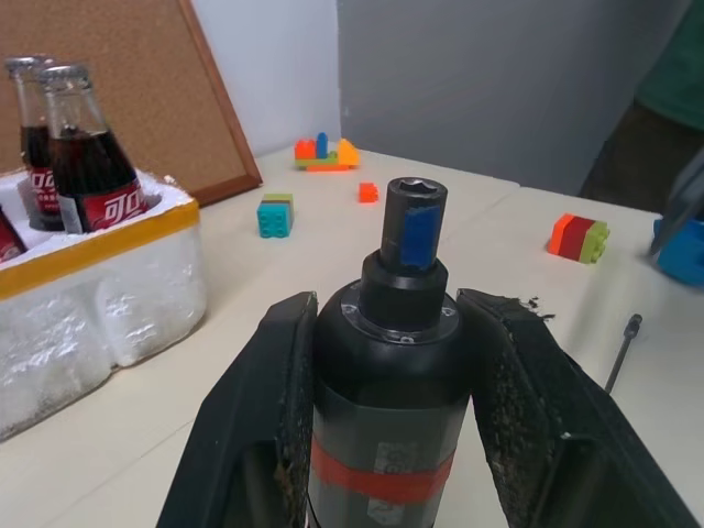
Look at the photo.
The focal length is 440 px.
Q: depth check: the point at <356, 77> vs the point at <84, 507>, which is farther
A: point at <356, 77>
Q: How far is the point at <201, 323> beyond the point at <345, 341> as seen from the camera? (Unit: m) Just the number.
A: 0.253
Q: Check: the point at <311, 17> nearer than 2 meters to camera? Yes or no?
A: Yes
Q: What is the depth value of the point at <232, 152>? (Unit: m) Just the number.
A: 0.574
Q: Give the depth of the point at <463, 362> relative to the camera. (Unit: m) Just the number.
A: 0.083
